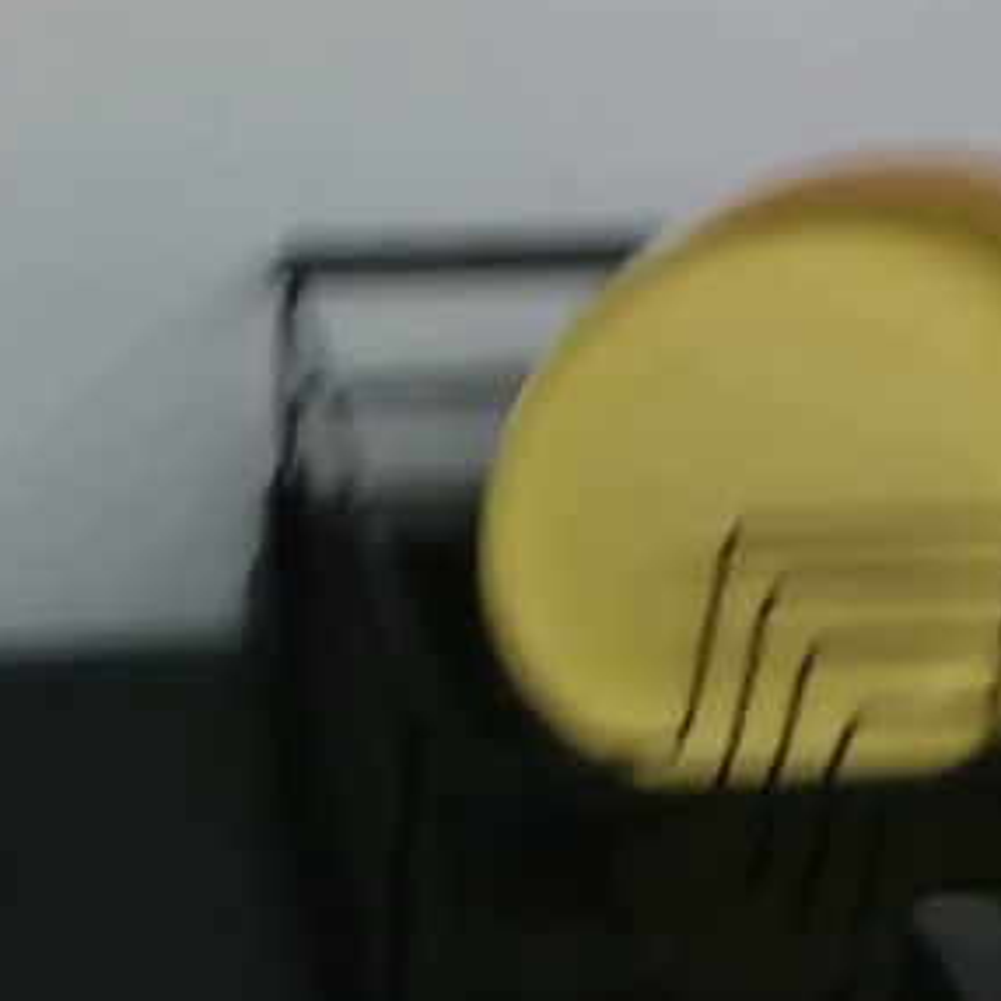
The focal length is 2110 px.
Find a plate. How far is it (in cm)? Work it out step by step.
Position in the image: (838, 477)
Edges: (831, 162), (831, 771)
Span in the image = 771 - 162 = 609 px
True span ~ 17.6 cm
Distance from the camera = focal length * true span / span in the image = 2110 * 17.6 / 609 = 61.0 cm
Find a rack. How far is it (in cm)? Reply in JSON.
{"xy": [603, 985], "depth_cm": 56.0}
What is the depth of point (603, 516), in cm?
59.7
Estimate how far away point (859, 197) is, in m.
0.565
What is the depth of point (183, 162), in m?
0.650
